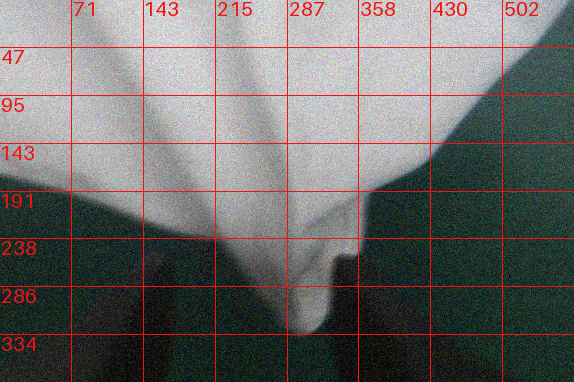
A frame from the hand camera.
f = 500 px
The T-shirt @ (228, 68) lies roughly 3 inches from the fingertips.
